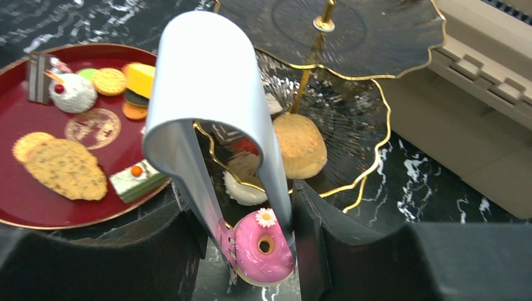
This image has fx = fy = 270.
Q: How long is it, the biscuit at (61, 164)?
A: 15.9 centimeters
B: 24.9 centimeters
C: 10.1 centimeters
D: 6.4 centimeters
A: C
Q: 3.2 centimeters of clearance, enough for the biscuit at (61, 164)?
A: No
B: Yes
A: A
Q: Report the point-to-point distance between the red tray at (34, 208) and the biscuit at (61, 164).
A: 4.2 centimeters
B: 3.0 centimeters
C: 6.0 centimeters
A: C
